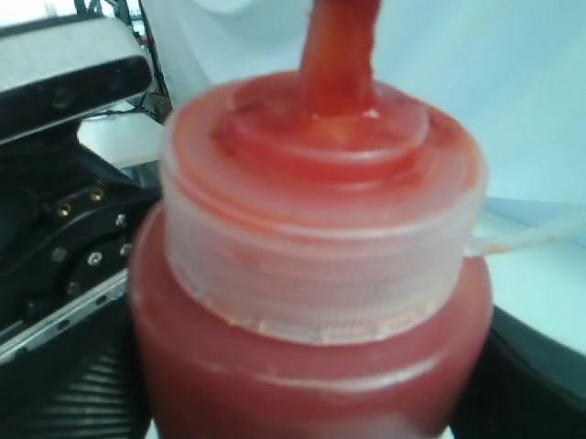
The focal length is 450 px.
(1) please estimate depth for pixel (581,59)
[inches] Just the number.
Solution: 21.3
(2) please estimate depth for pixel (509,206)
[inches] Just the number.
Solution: 30.6
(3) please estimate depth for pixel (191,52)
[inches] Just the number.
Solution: 33.9
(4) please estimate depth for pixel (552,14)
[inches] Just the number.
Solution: 21.6
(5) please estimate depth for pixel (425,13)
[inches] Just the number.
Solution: 28.1
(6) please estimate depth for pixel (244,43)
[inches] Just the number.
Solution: 31.0
